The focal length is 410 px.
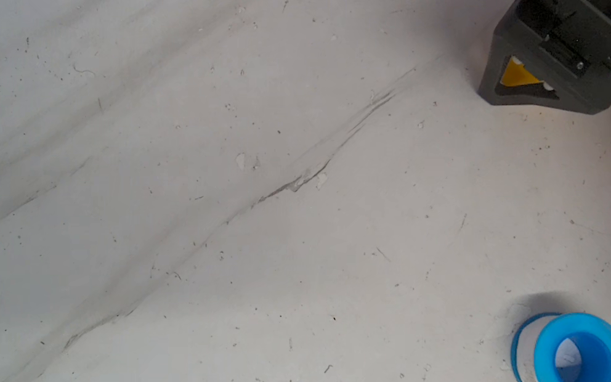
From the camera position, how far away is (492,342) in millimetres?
272

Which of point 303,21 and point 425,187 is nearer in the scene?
point 425,187

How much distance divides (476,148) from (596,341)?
5.04 inches

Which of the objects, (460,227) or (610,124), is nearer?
(460,227)

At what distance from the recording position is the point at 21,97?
0.908 ft

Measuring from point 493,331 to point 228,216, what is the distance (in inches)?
7.10

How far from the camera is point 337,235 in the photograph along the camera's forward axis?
0.279 metres

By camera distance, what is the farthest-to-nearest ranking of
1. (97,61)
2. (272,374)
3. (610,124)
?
(610,124)
(97,61)
(272,374)

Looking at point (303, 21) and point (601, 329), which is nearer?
point (601, 329)

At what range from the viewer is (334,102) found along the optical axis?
304 mm

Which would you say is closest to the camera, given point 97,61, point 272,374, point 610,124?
point 272,374

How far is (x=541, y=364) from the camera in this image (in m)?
0.251

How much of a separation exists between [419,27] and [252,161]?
15.0 centimetres

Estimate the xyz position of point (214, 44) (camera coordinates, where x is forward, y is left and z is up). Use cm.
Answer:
(30.5, 6.8, 9.7)

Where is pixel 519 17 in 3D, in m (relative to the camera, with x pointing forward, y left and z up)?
(0.235, -0.102, 0.077)

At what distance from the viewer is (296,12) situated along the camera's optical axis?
0.319m

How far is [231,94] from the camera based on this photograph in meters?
0.296

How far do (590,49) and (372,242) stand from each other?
0.455 feet

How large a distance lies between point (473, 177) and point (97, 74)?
0.881 ft

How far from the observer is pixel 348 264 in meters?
0.274

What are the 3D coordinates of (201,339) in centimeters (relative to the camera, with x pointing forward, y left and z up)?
(25.0, 6.7, -8.9)

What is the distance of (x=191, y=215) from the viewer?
0.270 meters
